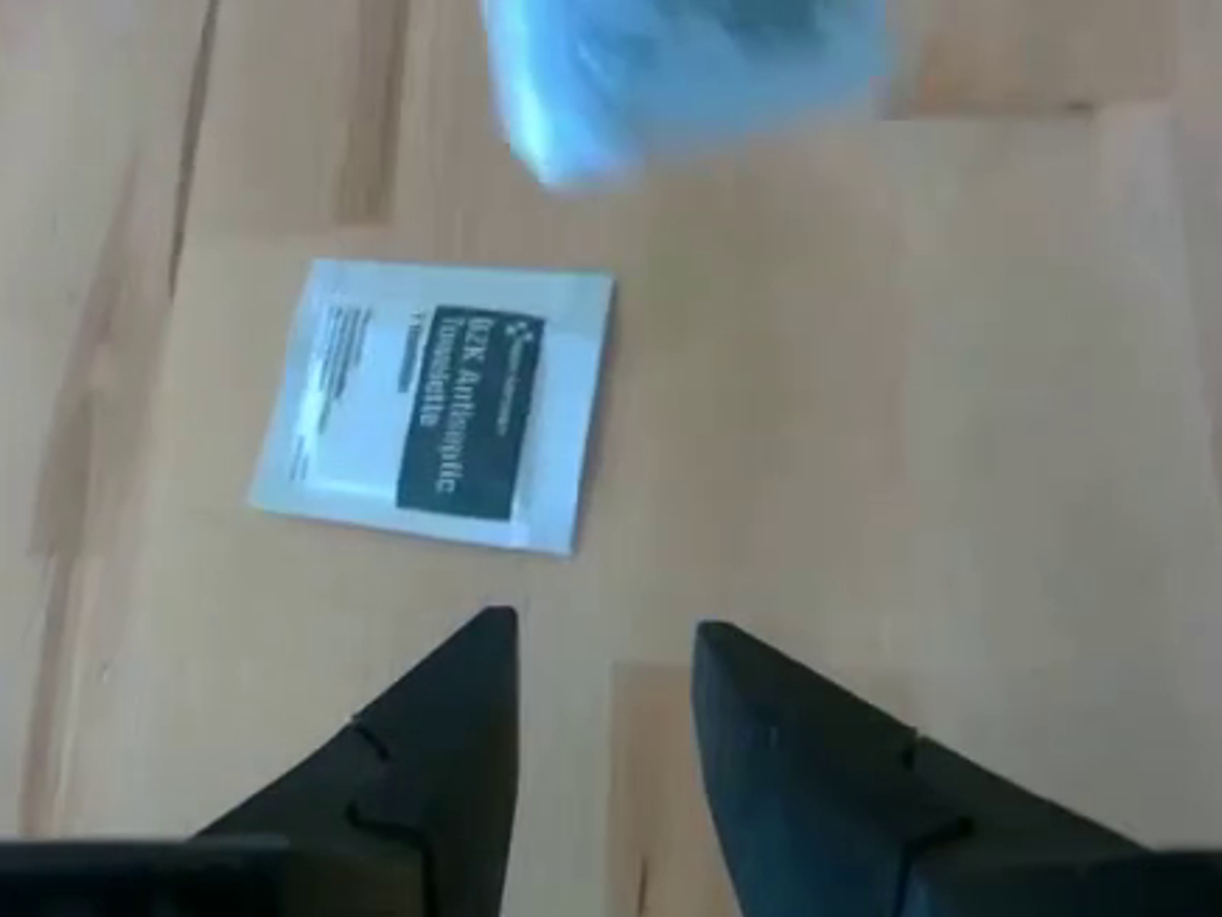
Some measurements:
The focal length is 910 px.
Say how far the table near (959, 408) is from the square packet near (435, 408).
As the crow flies, the table near (959, 408) to the square packet near (435, 408) is 8.4 cm.
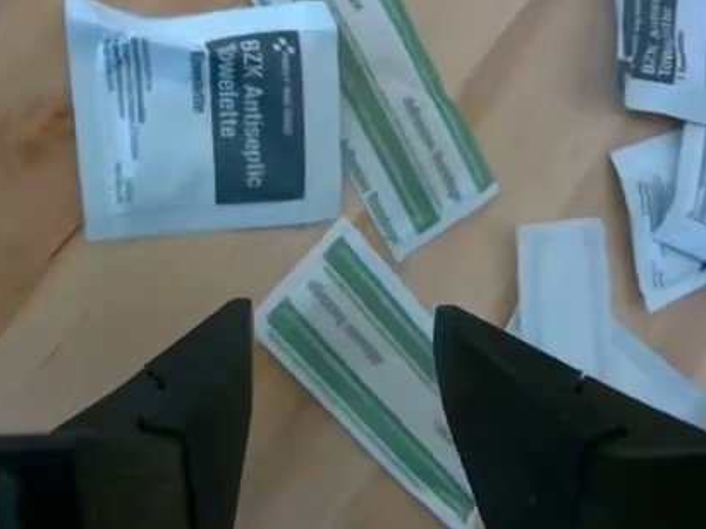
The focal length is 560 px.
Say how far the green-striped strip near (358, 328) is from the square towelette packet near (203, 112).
As the crow flies, the green-striped strip near (358, 328) to the square towelette packet near (203, 112) is 6.2 cm.
